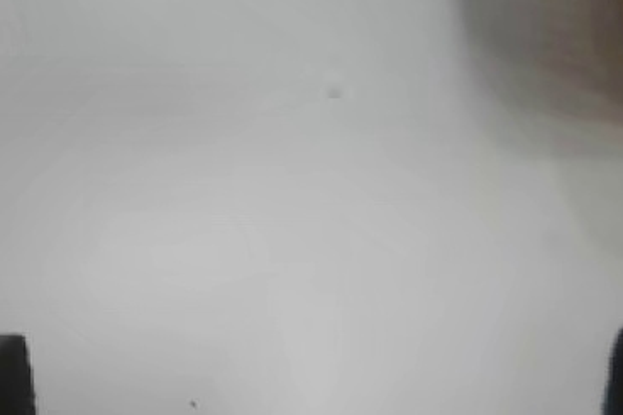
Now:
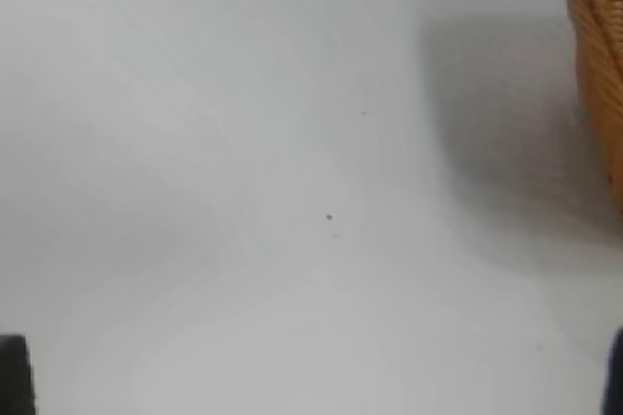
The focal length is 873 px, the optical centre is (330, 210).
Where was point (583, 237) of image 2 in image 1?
[608, 116]
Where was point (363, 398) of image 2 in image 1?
[367, 291]
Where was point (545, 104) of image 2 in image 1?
out of view
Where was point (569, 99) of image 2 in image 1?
out of view
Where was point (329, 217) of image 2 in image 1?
[333, 91]
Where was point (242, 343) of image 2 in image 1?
[240, 230]
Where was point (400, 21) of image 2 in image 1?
out of view
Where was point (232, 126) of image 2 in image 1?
out of view
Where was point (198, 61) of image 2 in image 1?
out of view
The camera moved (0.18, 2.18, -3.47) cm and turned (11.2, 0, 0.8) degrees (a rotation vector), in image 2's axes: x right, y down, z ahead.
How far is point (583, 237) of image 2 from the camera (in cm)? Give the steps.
Match in image 1: (608, 116)
Lens distortion: small
Without the rotation = (608, 116) rotated by (-11.2, 0, -0.8) degrees = (607, 283)
Disparity in y = 283 - 237 = 46 px
Pixels from centre = 283 - 210 = 73 px
Depth = (focal length * move down - pixels from centre * move ahead) / disparity = (873 * 2.18 - 73 * (-3.47)) / 46 = (1903.14 - (-253.31)) / 46 = 2156.45 / 46 = 46.9 cm
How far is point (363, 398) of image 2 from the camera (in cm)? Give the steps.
Match in image 1: (367, 291)
Lens distortion: small
Without the rotation = (367, 291) rotated by (-11.2, 0, -0.8) degrees = (371, 468)
Disparity in y = 468 - 398 = 70 px
Pixels from centre = 468 - 210 = 258 px
Depth = (focal length * move down - pixels from centre * move ahead) / disparity = (873 * 2.18 - 258 * (-3.47)) / 70 = (1903.14 - (-895.26)) / 70 = 2798.4 / 70 = 40.0 cm
